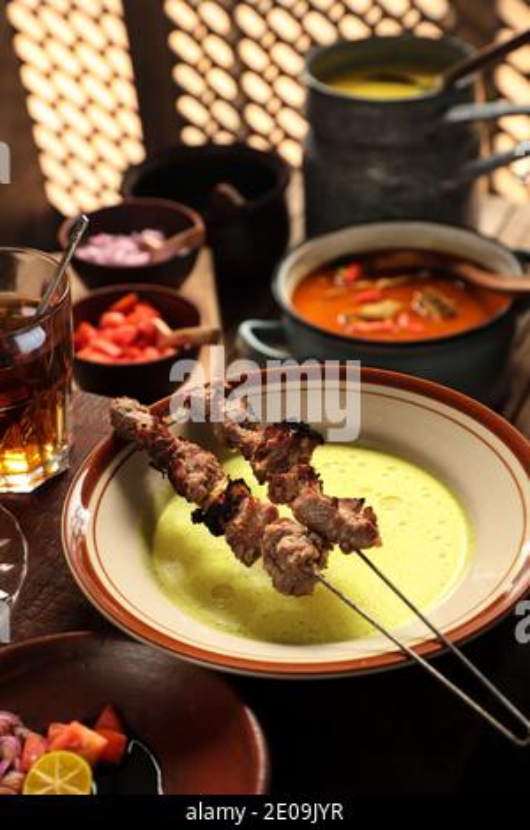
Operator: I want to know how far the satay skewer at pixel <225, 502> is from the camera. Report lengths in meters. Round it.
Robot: Approx. 0.88 meters
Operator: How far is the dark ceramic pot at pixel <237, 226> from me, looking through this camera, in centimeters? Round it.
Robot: Approx. 134 centimeters
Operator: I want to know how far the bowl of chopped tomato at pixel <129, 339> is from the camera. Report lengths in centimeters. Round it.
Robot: Approx. 119 centimeters
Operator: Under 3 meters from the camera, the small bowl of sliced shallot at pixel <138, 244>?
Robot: Yes
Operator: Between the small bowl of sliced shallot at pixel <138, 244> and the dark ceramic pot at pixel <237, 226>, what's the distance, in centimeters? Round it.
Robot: Approx. 8 centimeters
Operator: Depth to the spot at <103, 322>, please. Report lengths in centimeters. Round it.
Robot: Approx. 121 centimeters
